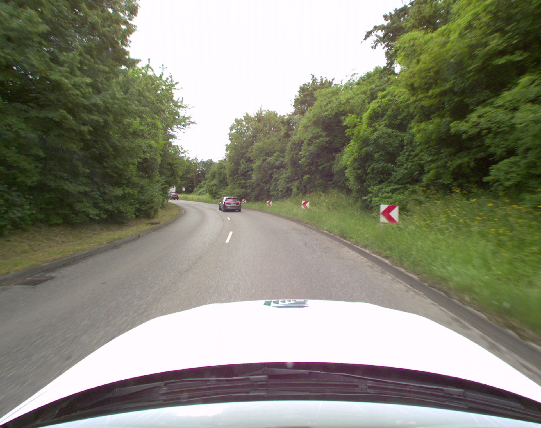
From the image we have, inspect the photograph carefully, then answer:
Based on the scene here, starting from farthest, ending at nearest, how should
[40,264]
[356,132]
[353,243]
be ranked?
[356,132] > [353,243] > [40,264]

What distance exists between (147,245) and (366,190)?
33.9 ft

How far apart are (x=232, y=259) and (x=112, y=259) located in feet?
10.0

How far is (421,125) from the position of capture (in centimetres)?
897

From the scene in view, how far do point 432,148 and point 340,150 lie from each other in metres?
11.6

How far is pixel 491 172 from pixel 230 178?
43242 millimetres

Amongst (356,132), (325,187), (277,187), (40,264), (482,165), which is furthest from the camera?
(277,187)

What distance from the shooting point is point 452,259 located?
4.54 metres

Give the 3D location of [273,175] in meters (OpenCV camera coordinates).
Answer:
(0.44, -4.48, 31.64)

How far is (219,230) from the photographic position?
13.0 metres

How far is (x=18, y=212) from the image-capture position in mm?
7588

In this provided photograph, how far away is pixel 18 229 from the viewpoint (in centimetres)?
835

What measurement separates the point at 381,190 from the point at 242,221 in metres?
8.90

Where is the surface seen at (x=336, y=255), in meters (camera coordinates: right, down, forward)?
(1.73, 1.05, 7.11)

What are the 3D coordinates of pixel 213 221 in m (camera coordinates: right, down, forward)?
(-3.55, 0.45, 17.53)

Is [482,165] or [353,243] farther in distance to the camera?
[482,165]

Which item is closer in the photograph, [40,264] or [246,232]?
[40,264]

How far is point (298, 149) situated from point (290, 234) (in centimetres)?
1531

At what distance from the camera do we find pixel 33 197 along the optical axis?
916 cm

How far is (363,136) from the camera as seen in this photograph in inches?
514

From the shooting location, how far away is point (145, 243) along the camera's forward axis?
31.5 ft

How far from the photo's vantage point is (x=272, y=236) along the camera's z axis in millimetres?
10638

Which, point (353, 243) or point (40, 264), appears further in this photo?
point (353, 243)
